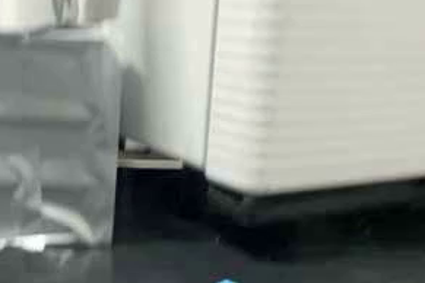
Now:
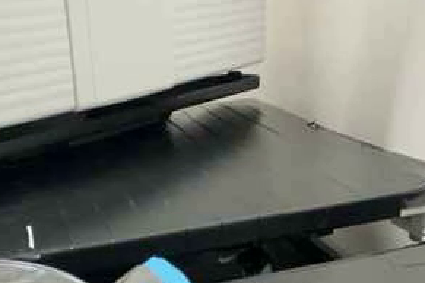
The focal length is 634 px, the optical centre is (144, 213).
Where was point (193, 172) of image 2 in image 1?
out of view
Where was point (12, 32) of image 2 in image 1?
[405, 92]
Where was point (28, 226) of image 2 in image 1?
out of view
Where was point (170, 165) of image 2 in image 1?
out of view
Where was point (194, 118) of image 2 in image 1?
out of view
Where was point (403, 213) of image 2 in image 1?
out of view
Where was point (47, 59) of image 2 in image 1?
out of view
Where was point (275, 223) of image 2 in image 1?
out of view
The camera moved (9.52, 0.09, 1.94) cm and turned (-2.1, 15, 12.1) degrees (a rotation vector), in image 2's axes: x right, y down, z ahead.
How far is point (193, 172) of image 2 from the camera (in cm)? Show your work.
Match in image 1: out of view, so can't triangulate
Depth: about 36.0 cm
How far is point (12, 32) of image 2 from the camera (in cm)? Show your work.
Match in image 1: (405, 92)
Lens distortion: small
Without the rotation = (405, 92) rotated by (2.1, -15, -12.1) degrees = (198, 44)
Shift in x = 198 - 12 = 186 px
Pixels from centre = 198 - 144 = 54 px
Depth = (focal length * move right - pixels from centre * move ahead) / shift = (634 * 9.52 - 54 * 1.94) / 186 = (6035.68 - 104.76) / 186 = 5930.92 / 186 = 31.9 cm
